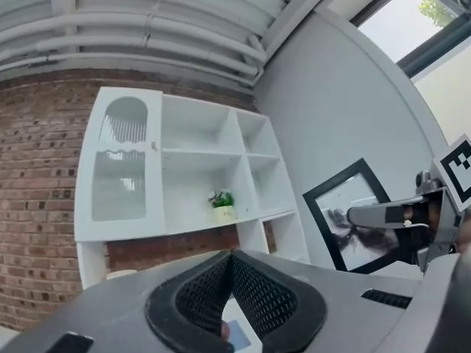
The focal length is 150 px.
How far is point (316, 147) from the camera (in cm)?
101.3
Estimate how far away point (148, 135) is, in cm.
53.9
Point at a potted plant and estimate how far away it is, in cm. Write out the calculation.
Location: (221, 200)
Endpoints: (219, 191), (225, 222)
Size in the image = √((225 - 219)² + (222 - 191)²) = 32 px
Real size ≈ 16.2 cm
Depth = focal length × real size / size in the image = 150 × 16.2 / 32 = 75.9 cm
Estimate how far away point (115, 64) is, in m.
0.896
